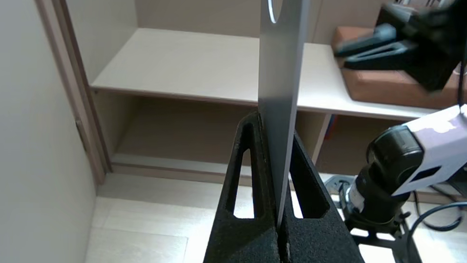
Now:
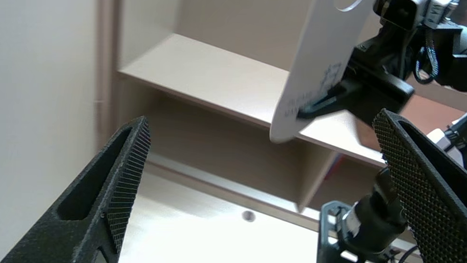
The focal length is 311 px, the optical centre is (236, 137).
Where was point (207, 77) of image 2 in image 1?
[182, 68]
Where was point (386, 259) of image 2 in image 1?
[397, 226]
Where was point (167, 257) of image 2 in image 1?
[187, 257]
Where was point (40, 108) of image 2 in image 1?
[13, 154]
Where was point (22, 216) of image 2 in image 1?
out of view
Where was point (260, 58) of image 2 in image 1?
[232, 32]
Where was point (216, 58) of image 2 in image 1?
[187, 44]
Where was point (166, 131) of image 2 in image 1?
[157, 130]
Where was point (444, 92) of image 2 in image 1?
hidden
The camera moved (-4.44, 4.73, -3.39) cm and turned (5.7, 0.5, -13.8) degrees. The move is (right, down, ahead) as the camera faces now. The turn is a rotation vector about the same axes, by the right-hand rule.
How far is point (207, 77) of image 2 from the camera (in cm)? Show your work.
In image 1: (182, 68)
Lens distortion: small
Corrected for the turn = (182, 68) rotated by (-5.7, -0.5, 13.8) degrees = (194, 89)
Shift in x = 194 - 207 = -13 px
Pixels from centre = 194 - 236 = -42 px
Depth = (focal length * move right - pixels from centre * move ahead) / shift = (311 * (-4.44) - (-42) * (-3.39)) / (-13) = (-1380.84 - 142.38) / (-13) = -1523.22 / (-13) = 117.2 cm
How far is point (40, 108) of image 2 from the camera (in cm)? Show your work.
In image 1: (13, 154)
Lens distortion: small
Corrected for the turn = (13, 154) rotated by (-5.7, -0.5, 13.8) degrees = (7, 130)
Shift in x = 7 - 40 = -33 px
Pixels from centre = 7 - 236 = -229 px
Depth = (focal length * move right - pixels from centre * move ahead) / shift = (311 * (-4.44) - (-229) * (-3.39)) / (-33) = (-1380.84 - 776.31) / (-33) = -2157.15 / (-33) = 65.4 cm
